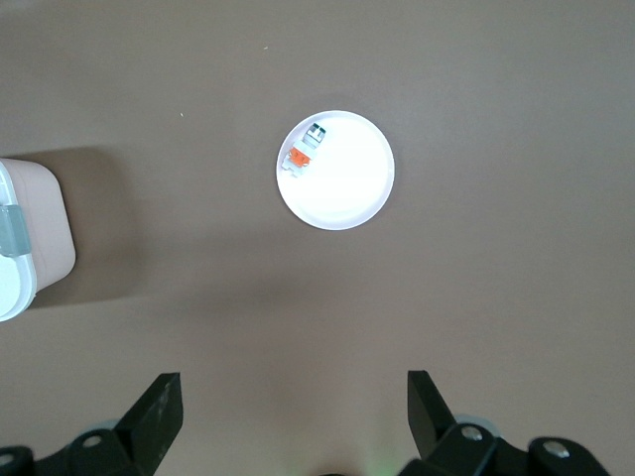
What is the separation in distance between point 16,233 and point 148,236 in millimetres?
185

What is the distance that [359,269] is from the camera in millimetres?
642

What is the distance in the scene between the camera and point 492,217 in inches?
24.53

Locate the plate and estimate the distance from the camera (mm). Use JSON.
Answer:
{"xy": [348, 189], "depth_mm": 614}

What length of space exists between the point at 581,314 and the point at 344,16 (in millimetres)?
625

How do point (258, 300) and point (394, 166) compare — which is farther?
point (258, 300)

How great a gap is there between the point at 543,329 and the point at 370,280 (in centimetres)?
31.1

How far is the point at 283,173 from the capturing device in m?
0.61

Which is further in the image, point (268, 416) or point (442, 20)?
point (268, 416)

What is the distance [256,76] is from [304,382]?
51.8cm

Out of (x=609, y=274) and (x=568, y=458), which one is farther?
(x=609, y=274)

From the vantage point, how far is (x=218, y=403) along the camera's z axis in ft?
2.26

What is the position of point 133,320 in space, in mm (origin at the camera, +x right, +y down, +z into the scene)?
(-325, 142, 666)

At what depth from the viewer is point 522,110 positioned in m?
0.59

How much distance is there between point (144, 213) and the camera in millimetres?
633

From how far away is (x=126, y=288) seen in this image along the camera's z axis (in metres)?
0.66

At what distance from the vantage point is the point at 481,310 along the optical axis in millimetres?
651

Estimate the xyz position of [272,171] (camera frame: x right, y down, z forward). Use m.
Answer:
(-0.076, -0.110, 0.618)
